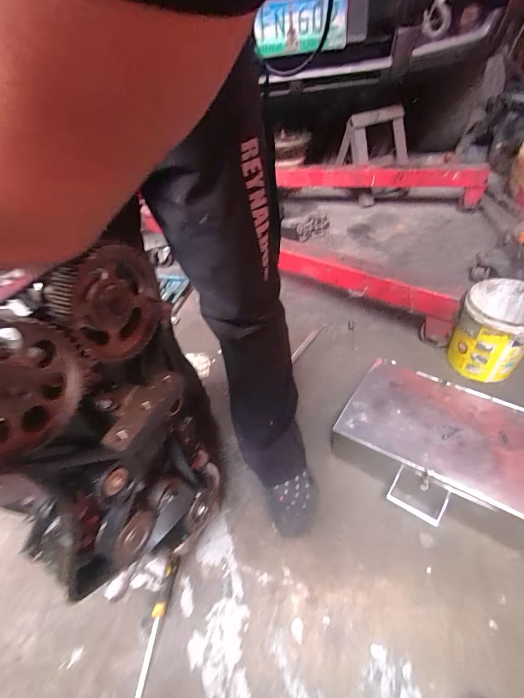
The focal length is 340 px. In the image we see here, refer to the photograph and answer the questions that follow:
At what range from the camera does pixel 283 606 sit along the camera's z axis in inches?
23.76

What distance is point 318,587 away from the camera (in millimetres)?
617

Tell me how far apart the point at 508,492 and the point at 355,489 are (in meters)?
0.280

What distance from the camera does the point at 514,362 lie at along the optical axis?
845 mm

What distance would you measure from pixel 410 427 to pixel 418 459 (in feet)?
0.246

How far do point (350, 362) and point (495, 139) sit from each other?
149.1cm

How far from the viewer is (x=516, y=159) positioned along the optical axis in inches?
57.58

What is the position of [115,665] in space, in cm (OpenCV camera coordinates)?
(-25.6, 55.6, 56.3)

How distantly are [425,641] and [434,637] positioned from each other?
1.9 cm

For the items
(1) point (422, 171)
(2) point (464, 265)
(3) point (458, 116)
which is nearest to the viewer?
(2) point (464, 265)

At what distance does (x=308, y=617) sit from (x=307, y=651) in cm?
4.8

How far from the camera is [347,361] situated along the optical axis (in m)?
1.009

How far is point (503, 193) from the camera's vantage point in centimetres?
152.4

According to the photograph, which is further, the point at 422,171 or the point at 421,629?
the point at 422,171

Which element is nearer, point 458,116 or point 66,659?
point 66,659

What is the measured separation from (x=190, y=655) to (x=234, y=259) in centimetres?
67.4

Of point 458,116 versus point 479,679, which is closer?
point 479,679

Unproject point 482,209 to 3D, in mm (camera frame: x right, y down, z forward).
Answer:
(896, -559, 1435)

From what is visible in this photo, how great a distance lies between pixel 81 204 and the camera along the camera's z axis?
0.163 metres

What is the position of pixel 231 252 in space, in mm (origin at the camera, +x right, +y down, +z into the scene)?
(-43, -132, 494)

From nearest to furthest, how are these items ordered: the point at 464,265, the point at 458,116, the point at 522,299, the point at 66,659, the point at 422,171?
the point at 66,659, the point at 522,299, the point at 464,265, the point at 422,171, the point at 458,116

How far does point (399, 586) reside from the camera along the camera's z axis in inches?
23.99

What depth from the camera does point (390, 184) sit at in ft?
5.059
